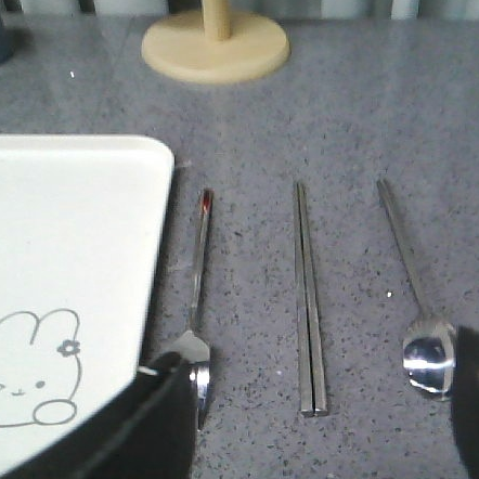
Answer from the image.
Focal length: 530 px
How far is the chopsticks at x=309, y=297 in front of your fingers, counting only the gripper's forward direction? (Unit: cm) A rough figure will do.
Estimated 20 cm.

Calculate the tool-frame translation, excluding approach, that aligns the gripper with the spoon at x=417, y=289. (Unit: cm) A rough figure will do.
Go 6 cm right and 8 cm down.

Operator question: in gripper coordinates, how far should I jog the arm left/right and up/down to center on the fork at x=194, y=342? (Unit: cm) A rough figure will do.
Shift 7 cm left and 9 cm down.

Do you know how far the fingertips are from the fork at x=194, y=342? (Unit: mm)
Roughly 194 mm.

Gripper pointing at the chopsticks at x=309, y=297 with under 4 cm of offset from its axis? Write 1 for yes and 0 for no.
0

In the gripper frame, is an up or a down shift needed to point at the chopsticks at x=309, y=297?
Shift down.

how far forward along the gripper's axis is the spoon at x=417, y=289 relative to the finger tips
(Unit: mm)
Around 205 mm to go.

